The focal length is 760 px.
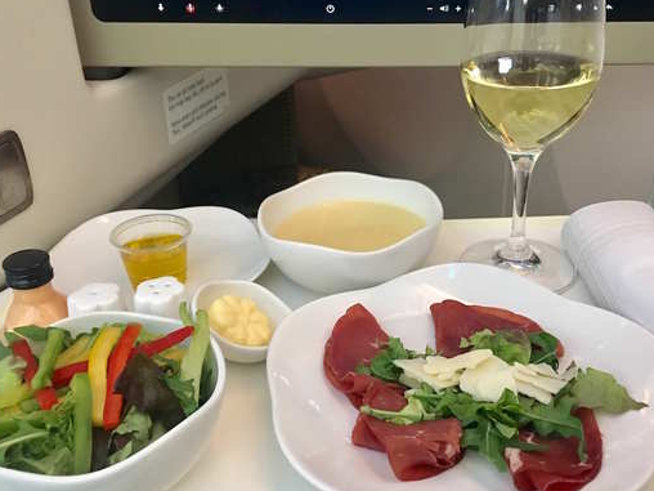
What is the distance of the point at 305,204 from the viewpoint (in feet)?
2.12

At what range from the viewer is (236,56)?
679 mm

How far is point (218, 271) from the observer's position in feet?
2.05

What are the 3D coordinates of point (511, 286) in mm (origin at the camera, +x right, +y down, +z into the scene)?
(134, 30, 541)

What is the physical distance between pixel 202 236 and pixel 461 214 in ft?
2.14

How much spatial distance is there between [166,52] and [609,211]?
1.31 feet

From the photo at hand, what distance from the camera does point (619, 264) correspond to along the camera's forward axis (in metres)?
0.51

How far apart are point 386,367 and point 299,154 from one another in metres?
0.84

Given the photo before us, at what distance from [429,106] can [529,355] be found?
0.77 metres

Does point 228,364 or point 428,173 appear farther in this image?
point 428,173

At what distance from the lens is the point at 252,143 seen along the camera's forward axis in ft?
3.85

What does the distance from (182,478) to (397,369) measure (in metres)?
0.14

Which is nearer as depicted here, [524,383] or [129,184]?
[524,383]

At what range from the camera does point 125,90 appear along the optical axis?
0.72 m

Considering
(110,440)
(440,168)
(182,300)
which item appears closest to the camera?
(110,440)

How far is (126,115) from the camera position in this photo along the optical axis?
0.72 m

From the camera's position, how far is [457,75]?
1.13 m

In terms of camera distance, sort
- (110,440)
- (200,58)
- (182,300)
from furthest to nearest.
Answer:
(200,58) > (182,300) > (110,440)

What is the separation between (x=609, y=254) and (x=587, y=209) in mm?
72

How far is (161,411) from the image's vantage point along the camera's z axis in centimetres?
41

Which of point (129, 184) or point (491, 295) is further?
point (129, 184)

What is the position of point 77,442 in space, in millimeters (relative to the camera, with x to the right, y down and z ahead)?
(-125, 99, 386)

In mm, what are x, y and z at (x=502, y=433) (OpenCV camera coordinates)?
(96, 102, 406)
